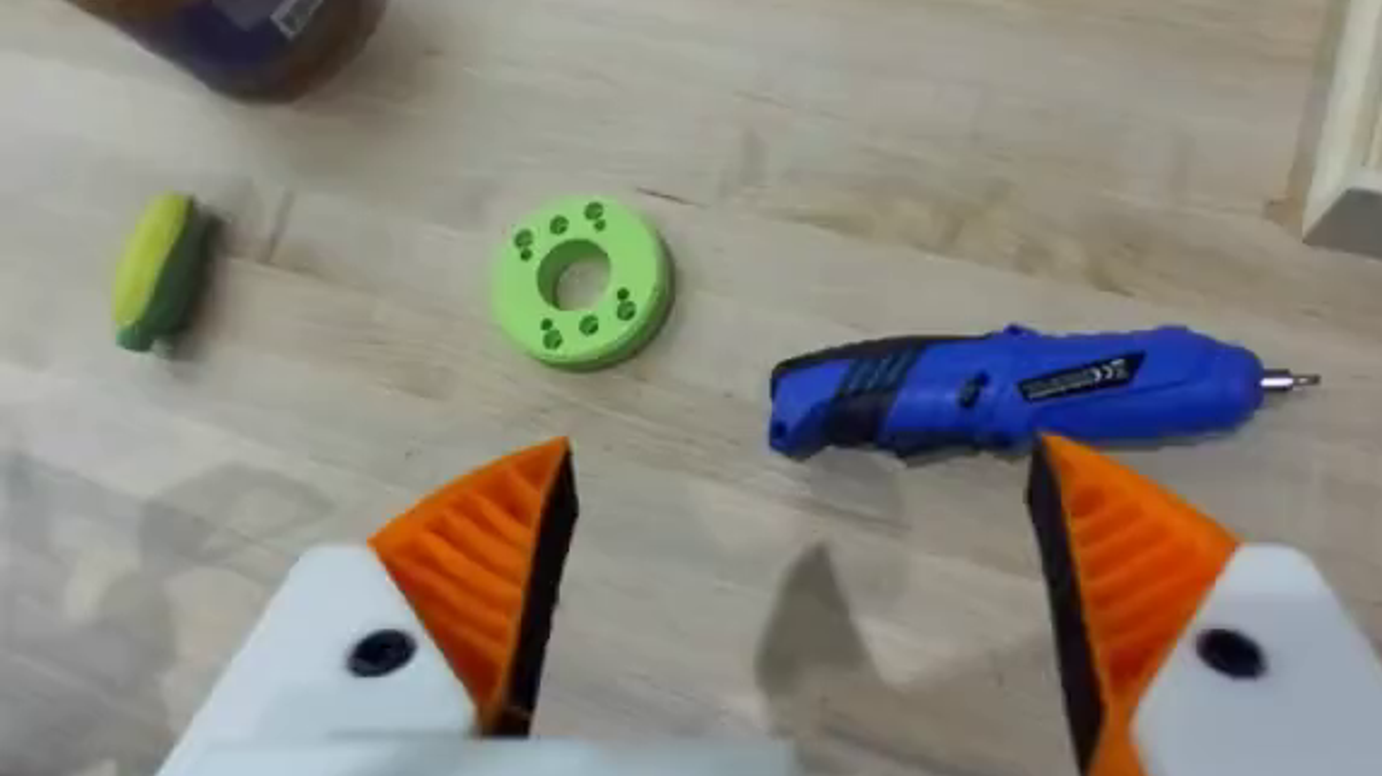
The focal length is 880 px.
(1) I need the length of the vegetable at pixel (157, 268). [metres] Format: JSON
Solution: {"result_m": 0.088}
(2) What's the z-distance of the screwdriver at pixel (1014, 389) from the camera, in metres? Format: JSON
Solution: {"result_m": 0.362}
